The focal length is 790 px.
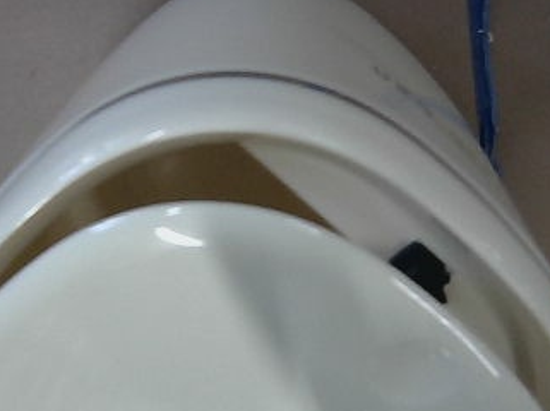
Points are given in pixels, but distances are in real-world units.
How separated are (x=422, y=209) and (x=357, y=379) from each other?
0.033 metres

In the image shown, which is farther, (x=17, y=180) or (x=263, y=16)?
(x=263, y=16)

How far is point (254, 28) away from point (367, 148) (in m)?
0.057

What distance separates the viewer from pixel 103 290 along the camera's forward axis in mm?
139

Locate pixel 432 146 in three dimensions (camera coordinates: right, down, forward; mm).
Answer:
(30, -11, 149)

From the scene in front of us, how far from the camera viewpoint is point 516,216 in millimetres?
154

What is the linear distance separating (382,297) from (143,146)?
1.91 inches

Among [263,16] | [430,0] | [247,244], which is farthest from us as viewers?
[430,0]

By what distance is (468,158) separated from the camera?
0.531ft

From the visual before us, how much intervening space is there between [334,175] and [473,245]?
0.027m

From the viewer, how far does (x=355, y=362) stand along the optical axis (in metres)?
0.142

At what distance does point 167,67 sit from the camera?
15.7 cm

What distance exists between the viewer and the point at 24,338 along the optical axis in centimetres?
14.6

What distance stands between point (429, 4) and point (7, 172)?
0.161m

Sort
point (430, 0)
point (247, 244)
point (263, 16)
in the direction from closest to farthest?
point (247, 244) → point (263, 16) → point (430, 0)

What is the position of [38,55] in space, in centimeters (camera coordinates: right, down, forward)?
(-8.0, -5.1, 27.0)

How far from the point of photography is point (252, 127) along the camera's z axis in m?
0.135

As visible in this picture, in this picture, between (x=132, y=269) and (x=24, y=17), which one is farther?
(x=24, y=17)

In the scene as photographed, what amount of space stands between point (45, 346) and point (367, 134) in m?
0.071

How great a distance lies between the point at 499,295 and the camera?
0.147 meters

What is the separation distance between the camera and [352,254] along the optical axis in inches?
5.20

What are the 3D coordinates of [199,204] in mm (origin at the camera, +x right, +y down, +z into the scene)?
(-12, 0, 131)
